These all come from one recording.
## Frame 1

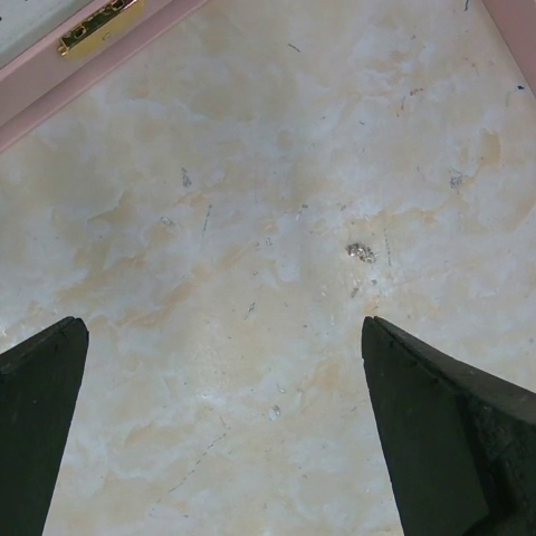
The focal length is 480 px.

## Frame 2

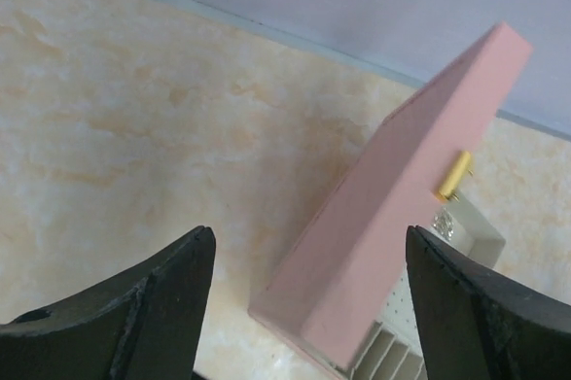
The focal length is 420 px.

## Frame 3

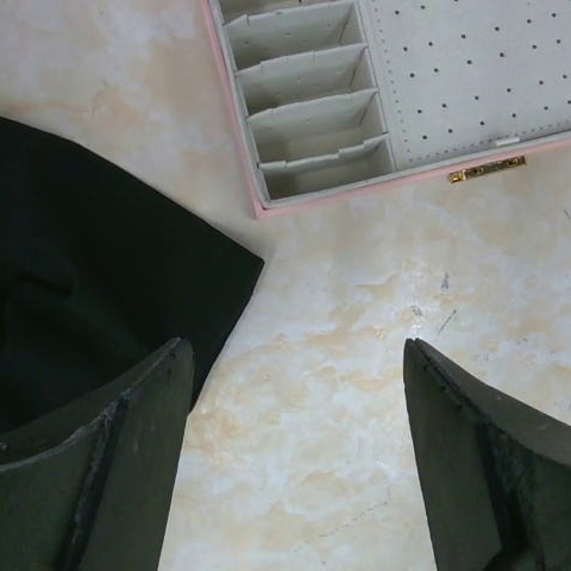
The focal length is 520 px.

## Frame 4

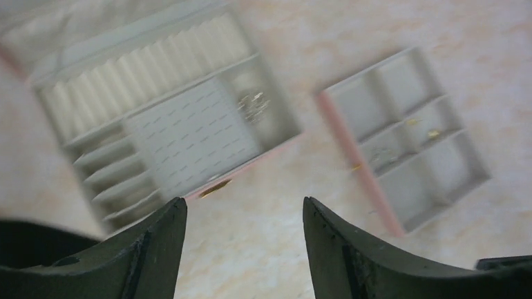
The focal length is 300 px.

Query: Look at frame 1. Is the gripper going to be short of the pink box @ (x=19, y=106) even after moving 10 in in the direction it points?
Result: No.
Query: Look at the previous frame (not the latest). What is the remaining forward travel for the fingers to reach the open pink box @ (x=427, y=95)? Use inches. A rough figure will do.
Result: 5 in from the fingertips.
